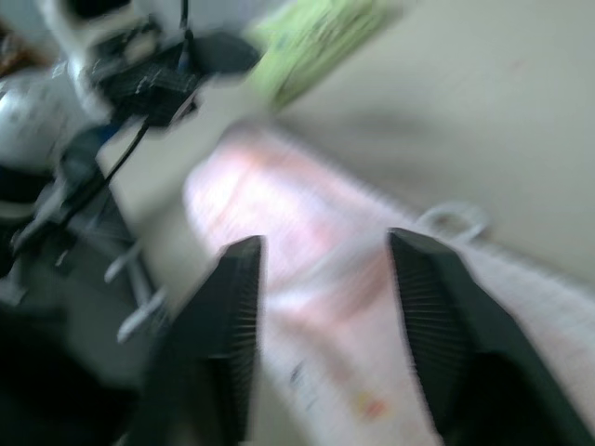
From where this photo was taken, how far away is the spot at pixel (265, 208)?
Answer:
28.8 cm
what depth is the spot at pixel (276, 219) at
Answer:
27.4 cm
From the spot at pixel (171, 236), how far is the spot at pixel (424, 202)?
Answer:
22.9 cm
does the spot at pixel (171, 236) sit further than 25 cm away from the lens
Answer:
yes
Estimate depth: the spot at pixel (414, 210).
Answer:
23.0 cm
